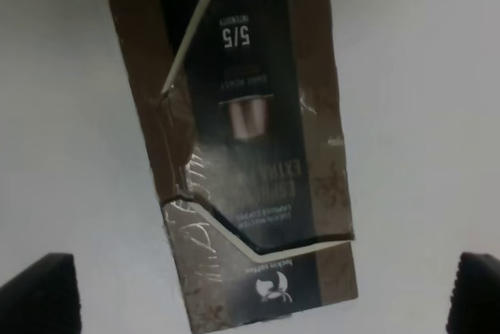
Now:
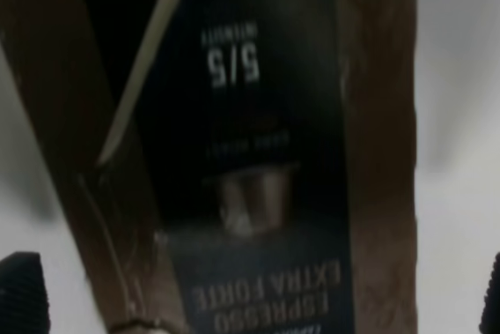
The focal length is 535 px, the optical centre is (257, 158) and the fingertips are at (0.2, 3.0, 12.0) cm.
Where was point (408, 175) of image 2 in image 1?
[335, 105]
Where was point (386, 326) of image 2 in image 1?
[331, 207]
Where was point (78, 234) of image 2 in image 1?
[148, 139]
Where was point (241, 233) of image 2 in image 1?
[241, 137]
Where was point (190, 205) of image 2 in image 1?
[212, 119]
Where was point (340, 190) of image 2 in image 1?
[296, 113]
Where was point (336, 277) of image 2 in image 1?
[298, 170]
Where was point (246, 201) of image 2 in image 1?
[244, 116]
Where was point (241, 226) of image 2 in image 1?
[241, 132]
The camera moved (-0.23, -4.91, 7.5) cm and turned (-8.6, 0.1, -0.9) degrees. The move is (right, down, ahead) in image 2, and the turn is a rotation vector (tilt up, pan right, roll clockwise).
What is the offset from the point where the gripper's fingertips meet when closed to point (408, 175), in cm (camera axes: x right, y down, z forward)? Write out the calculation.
In image 1: (335, 105)
Lens distortion: small
Corrected for the turn = (335, 105) rotated by (8.6, -0.1, 0.9) degrees = (338, 23)
Disparity in y = 23 - 175 = -152 px
Pixels from centre = 23 - 158 = -135 px
Depth = (focal length × move down - pixels from centre × move ahead) / disparity = (535 × (-4.91) - (-135) × 7.5) / (-152) = (-2626.85 - (-1012.5)) / (-152) = -1614.35 / (-152) = 10.6 cm
Right of the camera = (x - centre x) × depth / focal length = (408 - 257) × 10.6 / 535 = 3.0 cm
Down from the camera = (y - centre y) × depth / focal length = (175 - 158) × 10.6 / 535 = 0.3 cm
From the fingertips = (right, down, depth) - fingertips = (3.0, 0.3, 10.6) - (0.2, 3.0, 12.0) = (2.8, -2.7, -1.4) cm
Would the fingertips close on that exact spot? no
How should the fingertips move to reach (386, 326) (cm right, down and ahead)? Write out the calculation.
In image 1: (331, 207)
Lens distortion: small
Corrected for the turn = (331, 207) rotated by (8.6, -0.1, 0.9) degrees = (330, 128)
Disparity in y = 128 - 326 = -198 px
Pixels from centre = 128 - 158 = -30 px
Depth = (focal length × move down - pixels from centre × move ahead) / disparity = (535 × (-4.91) - (-30) × 7.5) / (-198) = (-2626.85 - (-225)) / (-198) = -2401.85 / (-198) = 12.1 cm
Right of the camera = (x - centre x) × depth / focal length = (386 - 257) × 12.1 / 535 = 2.9 cm
Down from the camera = (y - centre y) × depth / focal length = (326 - 158) × 12.1 / 535 = 3.8 cm
From the fingertips = (right, down, depth) - fingertips = (2.9, 3.8, 12.1) - (0.2, 3.0, 12.0) = (2.7, 0.8, 0.1) cm
Would the fingertips close on that exact spot? maybe
